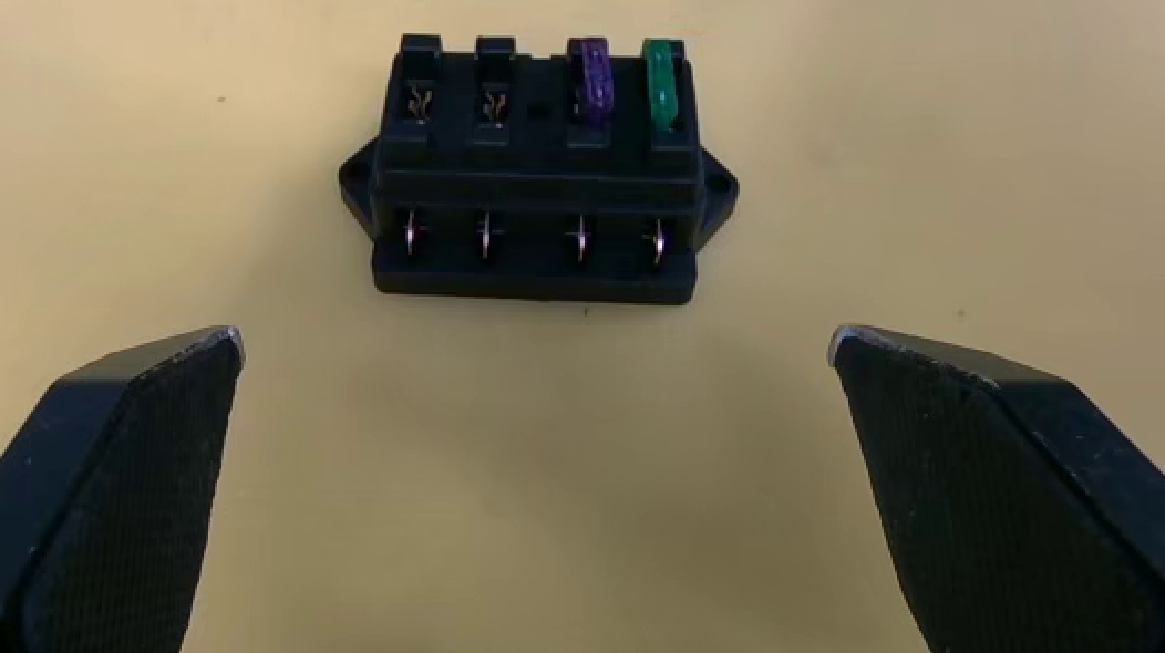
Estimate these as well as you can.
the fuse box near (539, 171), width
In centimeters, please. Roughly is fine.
roughly 5 centimeters
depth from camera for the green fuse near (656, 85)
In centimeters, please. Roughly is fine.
I'd say 16 centimeters.
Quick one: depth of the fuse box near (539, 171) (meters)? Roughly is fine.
I'd estimate 0.16 meters.
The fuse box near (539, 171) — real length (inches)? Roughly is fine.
Approximately 3 inches.
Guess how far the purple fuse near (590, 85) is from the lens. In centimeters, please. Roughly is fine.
Its depth is about 16 centimeters.
